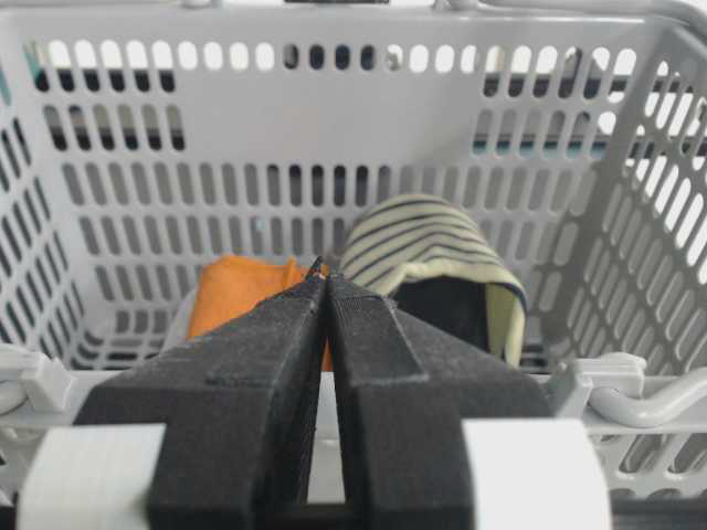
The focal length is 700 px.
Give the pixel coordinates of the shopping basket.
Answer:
[330,387]

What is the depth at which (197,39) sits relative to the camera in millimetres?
364
